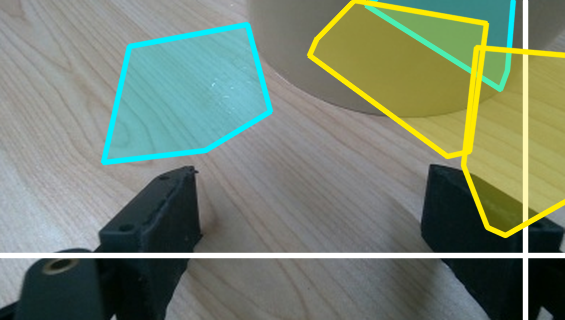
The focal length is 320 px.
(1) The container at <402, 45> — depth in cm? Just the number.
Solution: 9.5
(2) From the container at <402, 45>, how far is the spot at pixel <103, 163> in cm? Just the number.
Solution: 11.0
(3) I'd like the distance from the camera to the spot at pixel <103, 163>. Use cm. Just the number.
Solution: 11.6
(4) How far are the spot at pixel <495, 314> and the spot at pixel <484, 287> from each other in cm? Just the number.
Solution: 0.5
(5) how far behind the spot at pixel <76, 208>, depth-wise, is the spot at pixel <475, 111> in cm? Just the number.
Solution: 2.0
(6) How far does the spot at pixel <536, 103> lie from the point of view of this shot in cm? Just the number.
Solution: 12.9
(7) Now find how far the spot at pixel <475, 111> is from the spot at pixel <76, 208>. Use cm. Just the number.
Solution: 15.4
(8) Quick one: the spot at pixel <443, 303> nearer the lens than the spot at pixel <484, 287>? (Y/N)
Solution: N.
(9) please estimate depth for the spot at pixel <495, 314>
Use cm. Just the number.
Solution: 6.3
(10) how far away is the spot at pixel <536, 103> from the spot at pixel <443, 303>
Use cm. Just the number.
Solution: 9.4
